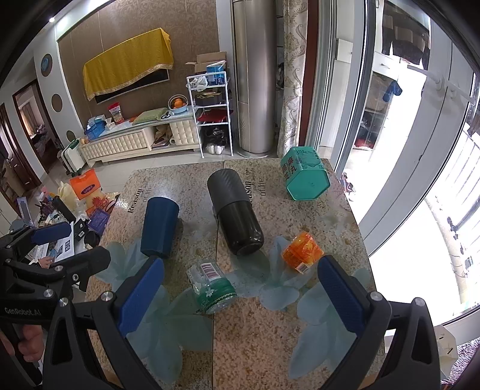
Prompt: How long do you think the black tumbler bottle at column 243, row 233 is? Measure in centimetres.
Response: 18.4 cm or so.

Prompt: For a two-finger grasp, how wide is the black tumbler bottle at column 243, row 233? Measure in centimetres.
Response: 6.8 cm

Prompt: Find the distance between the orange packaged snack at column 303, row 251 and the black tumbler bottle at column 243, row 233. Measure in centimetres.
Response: That's roughly 10.7 cm.

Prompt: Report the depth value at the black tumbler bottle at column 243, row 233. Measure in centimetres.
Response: 31.4 cm from the camera.

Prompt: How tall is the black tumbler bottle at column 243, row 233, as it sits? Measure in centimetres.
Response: I'd say 7.9 cm.

